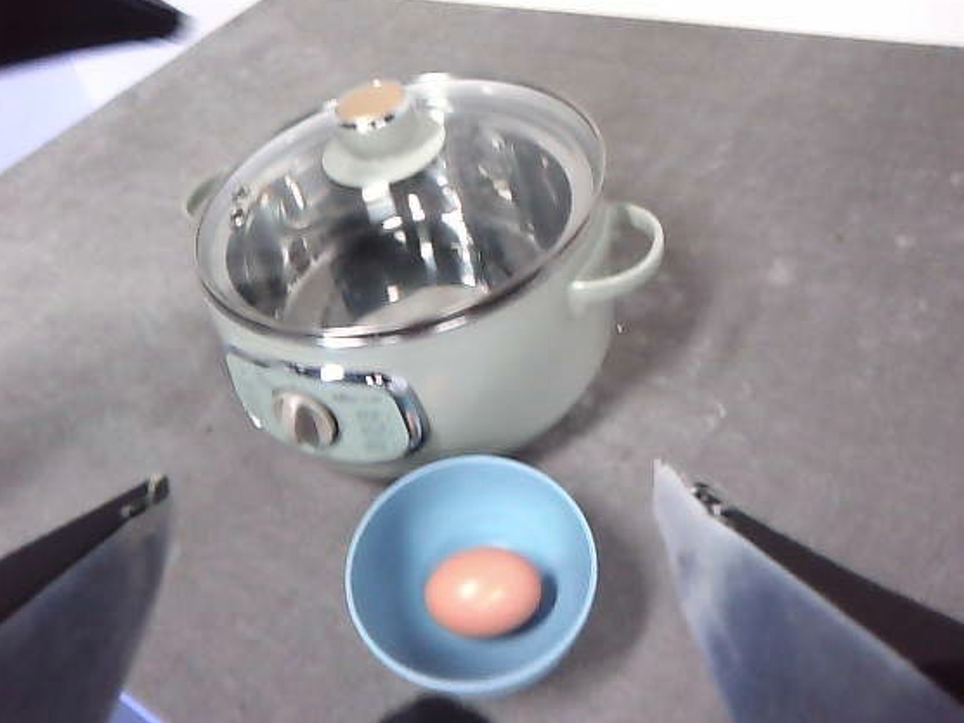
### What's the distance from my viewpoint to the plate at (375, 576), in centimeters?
approx. 39.8 centimeters

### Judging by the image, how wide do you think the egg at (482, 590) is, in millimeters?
approx. 59 millimeters

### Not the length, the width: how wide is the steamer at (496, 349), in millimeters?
approx. 247 millimeters

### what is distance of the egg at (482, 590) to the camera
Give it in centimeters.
approx. 37.9 centimeters

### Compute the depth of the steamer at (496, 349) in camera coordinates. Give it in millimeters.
approx. 391 millimeters

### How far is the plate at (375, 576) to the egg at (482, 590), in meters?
approx. 0.056 meters

